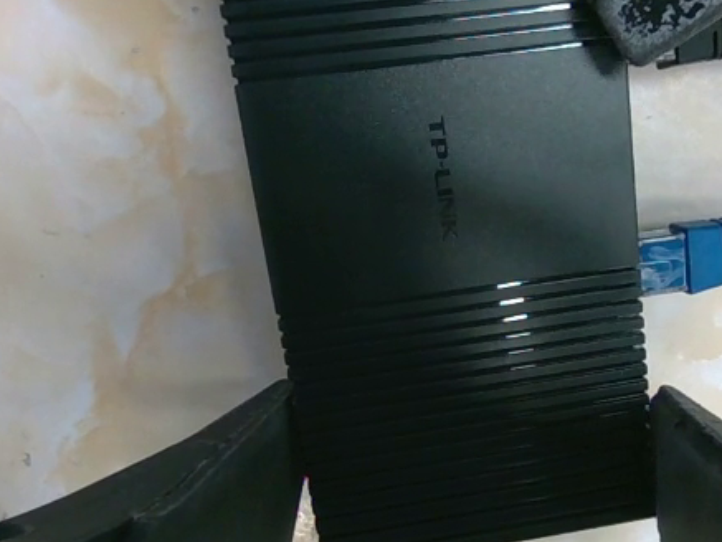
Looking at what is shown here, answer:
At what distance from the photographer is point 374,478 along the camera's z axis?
0.425 feet

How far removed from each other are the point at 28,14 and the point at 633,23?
109 millimetres

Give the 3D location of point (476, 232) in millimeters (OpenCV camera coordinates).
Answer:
(20, -7, 122)

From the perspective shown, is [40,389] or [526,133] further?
[40,389]

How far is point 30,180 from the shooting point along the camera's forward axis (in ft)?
0.489

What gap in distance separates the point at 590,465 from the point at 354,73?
0.082 meters

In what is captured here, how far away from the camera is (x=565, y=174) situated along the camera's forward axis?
12.0 centimetres

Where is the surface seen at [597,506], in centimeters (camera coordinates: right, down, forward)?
(4.5, 4.5, 12.9)

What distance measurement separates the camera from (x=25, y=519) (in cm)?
8.7

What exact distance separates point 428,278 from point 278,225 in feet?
0.088

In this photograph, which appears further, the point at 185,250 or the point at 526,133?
the point at 185,250

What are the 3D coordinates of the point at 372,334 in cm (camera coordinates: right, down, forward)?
(0.2, 1.1, 12.6)

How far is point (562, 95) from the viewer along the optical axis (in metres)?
0.118

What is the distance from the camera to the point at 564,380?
12.6 cm

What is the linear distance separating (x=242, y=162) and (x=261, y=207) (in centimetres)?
2.7

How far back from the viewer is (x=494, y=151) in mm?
120

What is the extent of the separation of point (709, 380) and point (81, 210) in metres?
0.138

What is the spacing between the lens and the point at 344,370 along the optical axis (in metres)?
0.127

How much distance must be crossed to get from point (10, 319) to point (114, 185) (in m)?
0.035

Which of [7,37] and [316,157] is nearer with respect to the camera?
[316,157]

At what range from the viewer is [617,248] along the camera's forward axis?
4.82 inches
